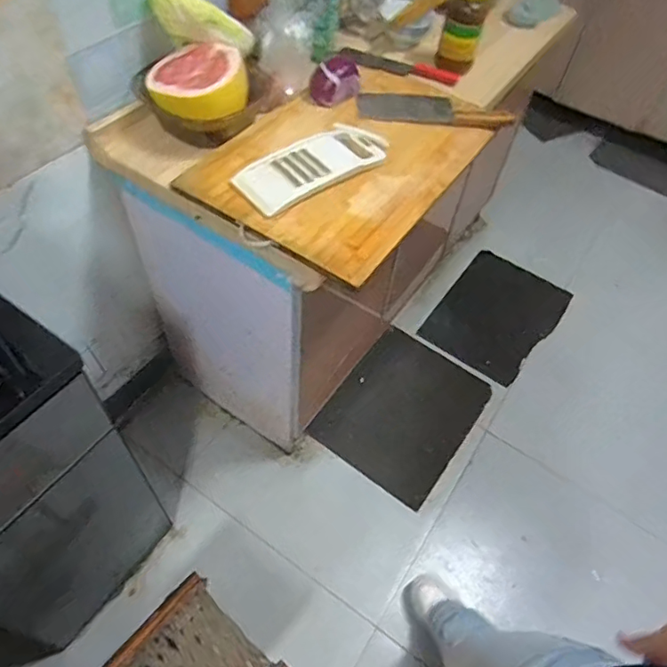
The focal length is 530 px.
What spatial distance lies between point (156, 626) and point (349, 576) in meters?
0.490

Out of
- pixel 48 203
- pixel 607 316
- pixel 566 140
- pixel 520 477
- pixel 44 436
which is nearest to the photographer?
pixel 48 203

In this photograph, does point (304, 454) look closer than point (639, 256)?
Yes

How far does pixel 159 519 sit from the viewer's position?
1241 mm

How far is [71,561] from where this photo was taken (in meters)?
1.108

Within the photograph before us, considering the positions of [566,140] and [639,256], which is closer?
[639,256]

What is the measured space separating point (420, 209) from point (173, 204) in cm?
40.9

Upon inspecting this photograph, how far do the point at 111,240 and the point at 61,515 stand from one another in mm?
596

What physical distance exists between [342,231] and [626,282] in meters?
1.607

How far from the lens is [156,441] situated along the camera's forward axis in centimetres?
133.5

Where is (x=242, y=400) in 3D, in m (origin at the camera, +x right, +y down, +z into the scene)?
(-0.228, 0.168, 1.322)

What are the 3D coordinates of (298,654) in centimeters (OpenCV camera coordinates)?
(-7.8, 71.0, 116.7)

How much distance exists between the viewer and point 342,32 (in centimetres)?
122.7

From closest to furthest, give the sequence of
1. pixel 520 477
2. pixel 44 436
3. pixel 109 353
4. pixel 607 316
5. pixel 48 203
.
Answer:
pixel 48 203 → pixel 44 436 → pixel 109 353 → pixel 520 477 → pixel 607 316

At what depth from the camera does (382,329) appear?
162.1 cm

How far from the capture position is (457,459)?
140.9cm

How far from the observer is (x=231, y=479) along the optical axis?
133.1 cm

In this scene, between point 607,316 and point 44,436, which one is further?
point 607,316

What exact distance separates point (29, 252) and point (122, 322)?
0.940ft

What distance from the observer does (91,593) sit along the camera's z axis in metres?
1.107

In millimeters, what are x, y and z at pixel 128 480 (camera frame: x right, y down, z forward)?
(-479, 344, 1234)

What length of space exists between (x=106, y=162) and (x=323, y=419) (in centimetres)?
81.8

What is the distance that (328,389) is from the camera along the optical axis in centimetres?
147.3
